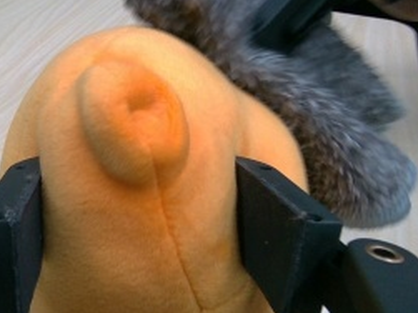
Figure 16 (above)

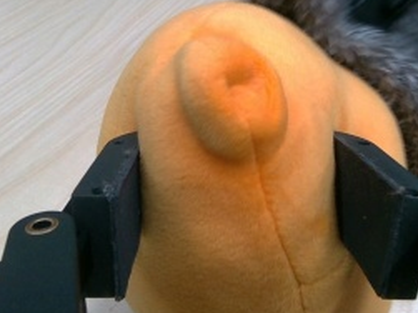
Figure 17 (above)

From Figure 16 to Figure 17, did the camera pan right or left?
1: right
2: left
2: left

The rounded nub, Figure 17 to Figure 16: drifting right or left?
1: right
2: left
2: left

